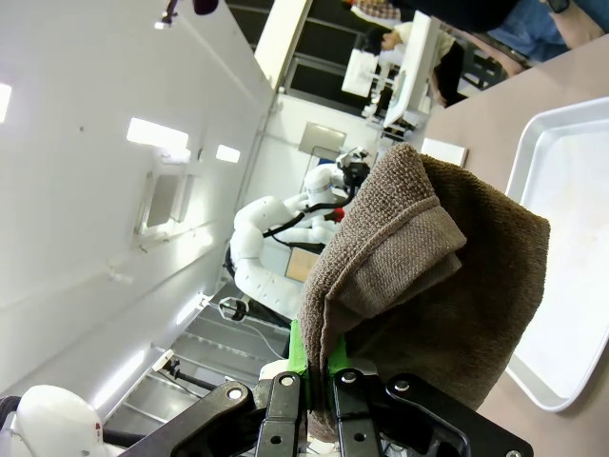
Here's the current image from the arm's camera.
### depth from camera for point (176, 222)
approx. 353.4 centimeters

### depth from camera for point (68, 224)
approx. 191.1 centimeters

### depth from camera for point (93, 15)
approx. 147.5 centimeters

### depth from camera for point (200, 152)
approx. 361.8 centimeters

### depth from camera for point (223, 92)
approx. 366.1 centimeters

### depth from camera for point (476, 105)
approx. 76.1 centimeters

